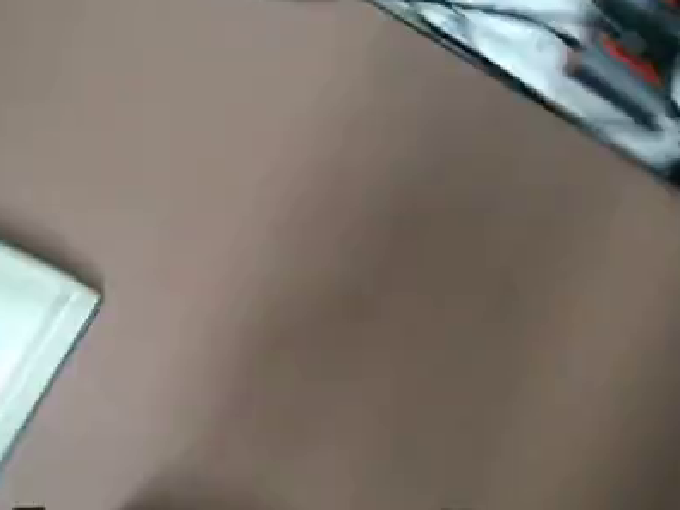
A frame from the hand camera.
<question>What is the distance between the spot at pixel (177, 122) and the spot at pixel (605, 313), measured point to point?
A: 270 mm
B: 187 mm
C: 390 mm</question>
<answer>C</answer>
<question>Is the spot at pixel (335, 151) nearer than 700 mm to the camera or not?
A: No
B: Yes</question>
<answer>B</answer>
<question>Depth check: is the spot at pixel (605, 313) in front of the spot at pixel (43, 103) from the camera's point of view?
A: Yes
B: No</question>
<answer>B</answer>
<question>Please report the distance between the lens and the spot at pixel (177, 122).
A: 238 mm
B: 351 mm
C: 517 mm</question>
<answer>C</answer>
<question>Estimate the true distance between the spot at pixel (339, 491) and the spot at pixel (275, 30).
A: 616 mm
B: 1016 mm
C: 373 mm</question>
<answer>C</answer>
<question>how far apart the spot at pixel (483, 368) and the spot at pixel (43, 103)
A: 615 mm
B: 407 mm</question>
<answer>B</answer>
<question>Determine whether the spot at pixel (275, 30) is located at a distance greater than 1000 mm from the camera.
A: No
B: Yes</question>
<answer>A</answer>
